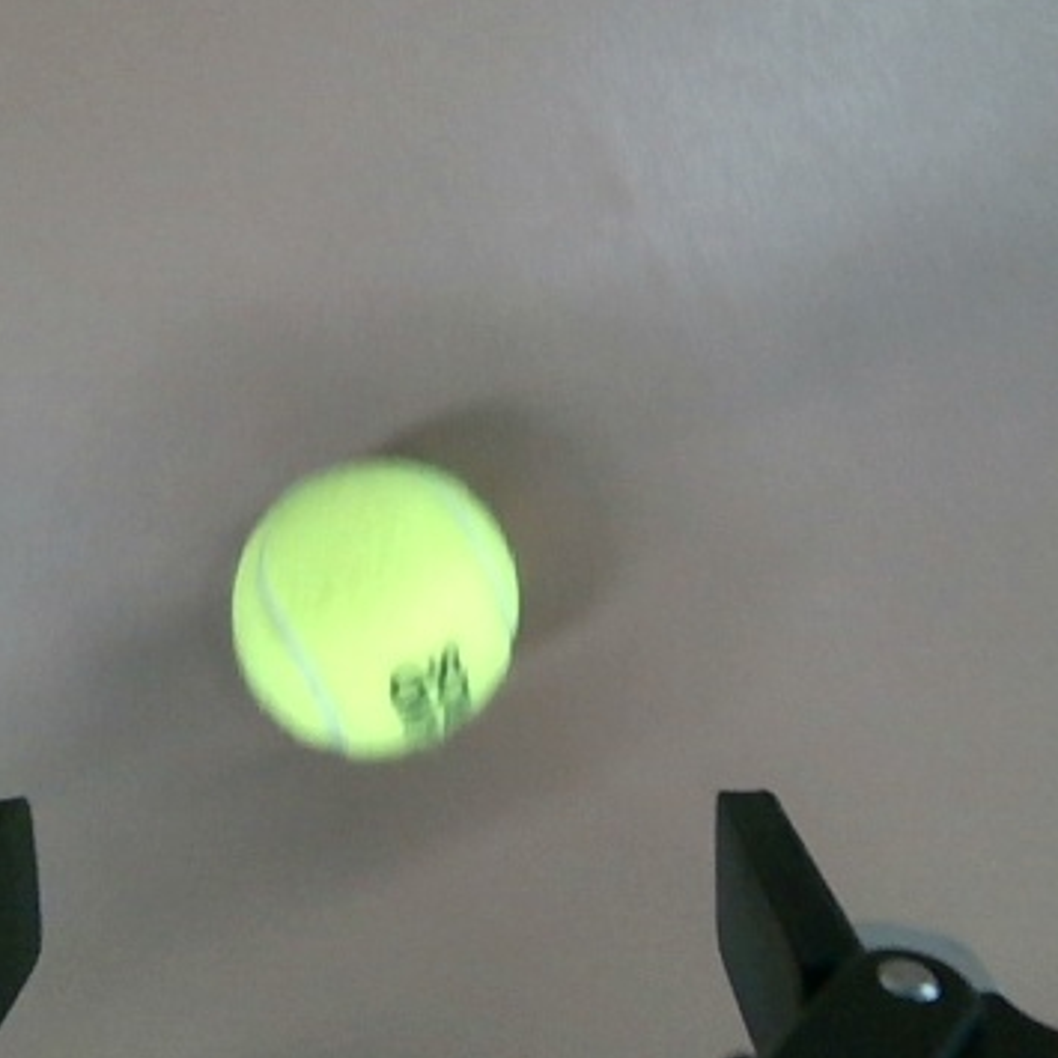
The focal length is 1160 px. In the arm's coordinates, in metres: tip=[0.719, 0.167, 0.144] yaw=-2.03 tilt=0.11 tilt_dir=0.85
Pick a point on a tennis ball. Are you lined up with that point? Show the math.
Tennis ball: at (377, 585)
Spot straight below the gripper: (444, 637)
Gap right in the picture ≈ -0.014 m
Gap up in the picture ≈ 0.012 m
Picture right, in the arm's axes = (cos(yaw), sin(yaw)) = (cos(-2.03), sin(-2.03)) = (-0.443, -0.896)
Picture up, in the arm's axes = (-sin(yaw), cos(yaw)) = (0.896, -0.443)
Move = gap right × picture right + gap up × picture up = -0.014 × (-0.443, -0.896) + 0.012 × (0.896, -0.443) = (0.017, 0.007) m
New position = tip + move = (0.719, 0.167) + (0.017, 0.007) = (0.736, 0.174) m
Distance to move = √(0.017² + 0.007²) = 0.018 m
Lined up (within 0.02 m)? 0.018 < 0.02, so yes
